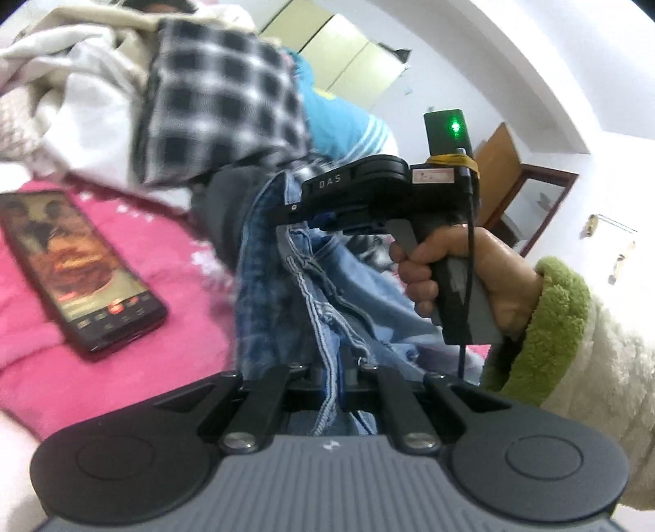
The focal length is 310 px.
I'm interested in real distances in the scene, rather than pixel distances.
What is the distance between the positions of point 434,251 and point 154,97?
29.5 centimetres

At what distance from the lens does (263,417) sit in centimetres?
6.6

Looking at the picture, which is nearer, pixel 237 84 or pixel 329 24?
pixel 237 84

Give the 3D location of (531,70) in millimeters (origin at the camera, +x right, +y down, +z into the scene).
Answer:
(1732, -1781, 1689)

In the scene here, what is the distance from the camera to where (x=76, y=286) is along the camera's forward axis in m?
0.128

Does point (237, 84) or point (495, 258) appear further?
point (237, 84)

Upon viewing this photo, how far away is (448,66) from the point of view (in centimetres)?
221.2

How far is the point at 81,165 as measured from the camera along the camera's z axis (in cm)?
18.3

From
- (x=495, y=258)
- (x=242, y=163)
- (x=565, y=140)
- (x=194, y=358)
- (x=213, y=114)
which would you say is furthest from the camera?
(x=565, y=140)

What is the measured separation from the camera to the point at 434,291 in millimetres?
230

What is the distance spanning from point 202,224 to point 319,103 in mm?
454

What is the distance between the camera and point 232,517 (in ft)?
0.117

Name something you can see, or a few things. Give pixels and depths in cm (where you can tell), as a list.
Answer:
- pink bedspread (172, 340): 16.5 cm
- blue jeans (266, 295)
- phone (78, 266): 13.9 cm

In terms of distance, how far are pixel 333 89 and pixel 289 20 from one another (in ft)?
2.315

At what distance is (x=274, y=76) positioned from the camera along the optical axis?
34.1cm

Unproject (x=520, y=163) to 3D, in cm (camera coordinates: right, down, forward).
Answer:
(198.1, -119.0, 252.1)

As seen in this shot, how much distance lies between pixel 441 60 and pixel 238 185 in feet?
9.690

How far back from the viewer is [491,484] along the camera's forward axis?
0.040 meters
